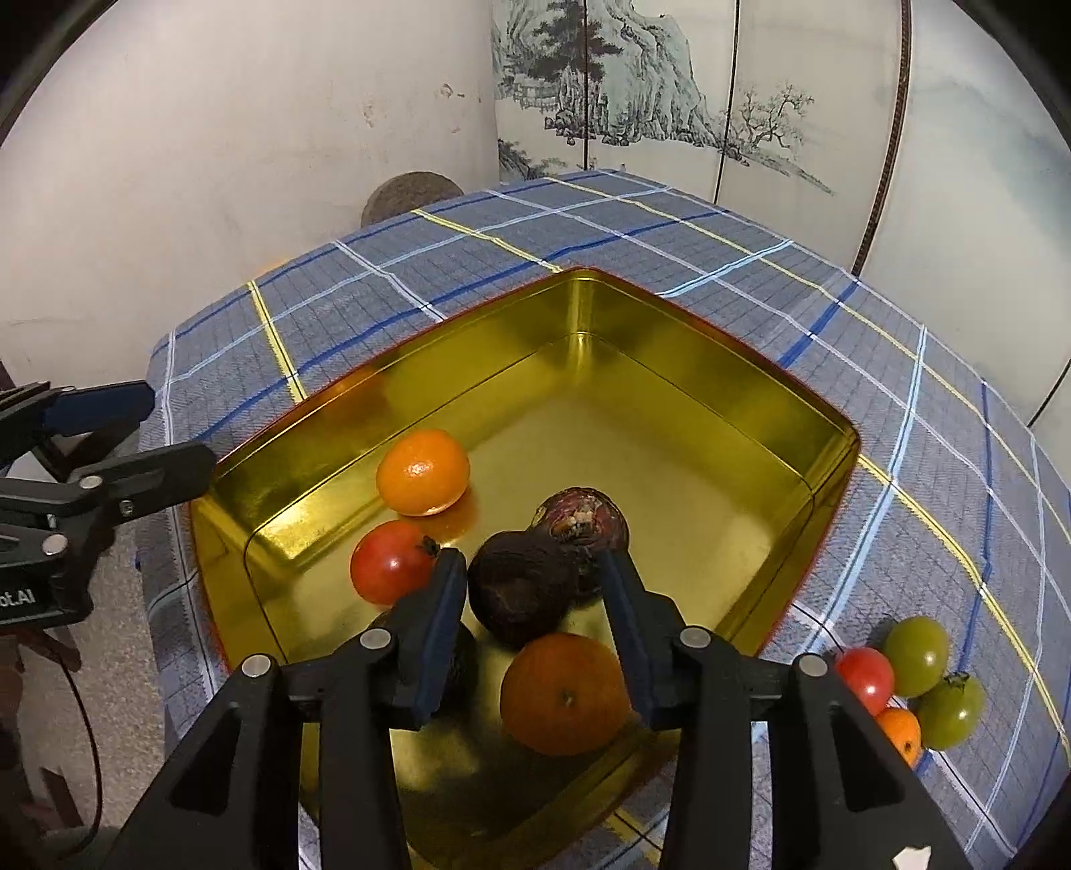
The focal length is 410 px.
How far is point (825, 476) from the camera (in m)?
0.158
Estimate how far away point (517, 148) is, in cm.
131.4
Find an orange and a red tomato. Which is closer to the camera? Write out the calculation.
Orange: at (422, 475), depth ~ 15.3 cm
Red tomato: at (392, 563), depth ~ 13.2 cm
Comparison: 13.2 < 15.3
Answer: red tomato
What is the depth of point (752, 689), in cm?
6.2
